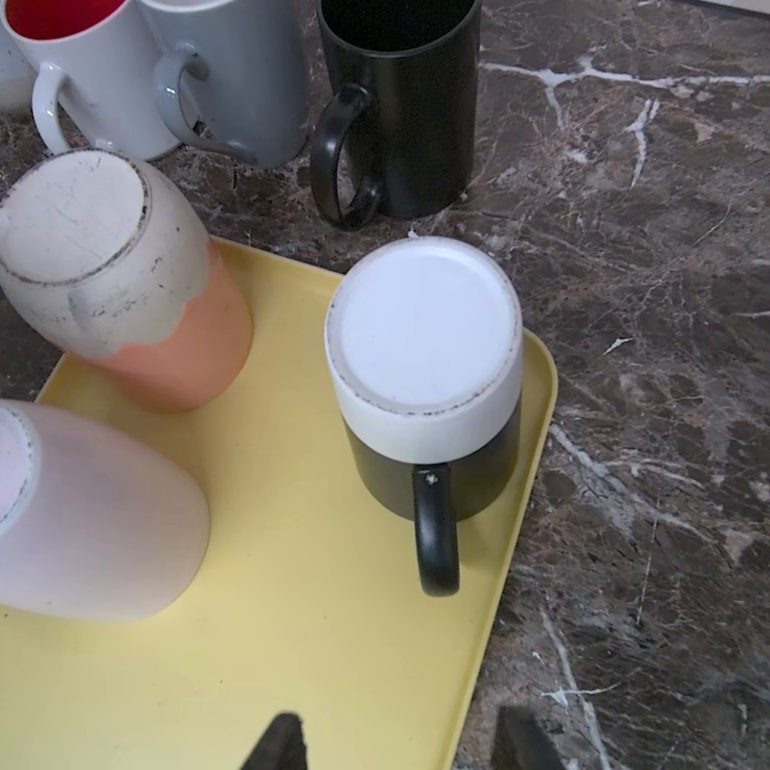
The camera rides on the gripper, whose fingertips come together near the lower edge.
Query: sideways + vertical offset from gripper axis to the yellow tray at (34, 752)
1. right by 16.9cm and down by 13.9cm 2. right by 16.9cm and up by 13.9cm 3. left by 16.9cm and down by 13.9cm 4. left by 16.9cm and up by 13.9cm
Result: 3
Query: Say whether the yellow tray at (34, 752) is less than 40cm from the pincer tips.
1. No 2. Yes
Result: 2
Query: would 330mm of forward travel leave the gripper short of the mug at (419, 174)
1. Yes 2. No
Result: 2
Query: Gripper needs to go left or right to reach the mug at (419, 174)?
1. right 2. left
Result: 1
